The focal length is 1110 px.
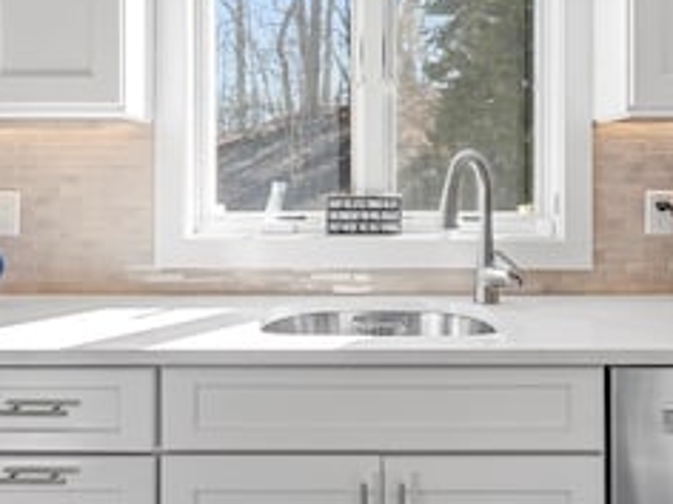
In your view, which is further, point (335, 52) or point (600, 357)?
point (335, 52)

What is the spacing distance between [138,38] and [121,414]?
93 cm

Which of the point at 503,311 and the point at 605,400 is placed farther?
the point at 503,311

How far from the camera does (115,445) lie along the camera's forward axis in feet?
7.03

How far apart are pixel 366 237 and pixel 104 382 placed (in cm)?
91

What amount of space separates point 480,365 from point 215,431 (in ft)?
1.70

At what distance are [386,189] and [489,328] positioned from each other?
59 cm

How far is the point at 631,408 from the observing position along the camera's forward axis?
2109 mm

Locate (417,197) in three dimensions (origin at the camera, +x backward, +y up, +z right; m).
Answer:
(-2.92, 0.15, 0.22)

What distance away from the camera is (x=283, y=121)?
2927 mm

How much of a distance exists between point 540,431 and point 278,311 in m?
0.74

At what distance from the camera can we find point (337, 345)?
7.03 ft

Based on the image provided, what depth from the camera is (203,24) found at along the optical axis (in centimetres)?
288

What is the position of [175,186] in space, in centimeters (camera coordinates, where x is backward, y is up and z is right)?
(-284, 17, -41)

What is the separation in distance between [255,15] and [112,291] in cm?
81

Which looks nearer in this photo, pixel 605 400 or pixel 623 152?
pixel 605 400

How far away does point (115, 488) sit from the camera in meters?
2.15

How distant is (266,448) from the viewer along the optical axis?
7.01ft

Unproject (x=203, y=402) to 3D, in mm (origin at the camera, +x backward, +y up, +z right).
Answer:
(-2139, -284, -250)

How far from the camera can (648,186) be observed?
2.81 metres

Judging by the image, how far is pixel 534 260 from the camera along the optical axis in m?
2.82
